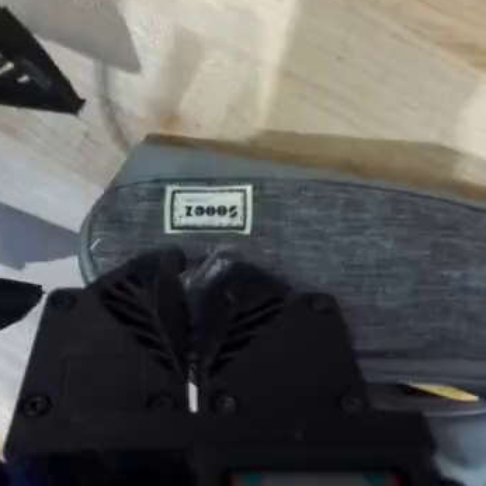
How wide do my fingers need to spread to hold the white label? Spell it out. -> Two centimetres
What's the real length of the white label, longest dimension? Spell it out. -> Four centimetres
For this image, determine the depth of the white label. Spell it out. -> Twenty-two centimetres
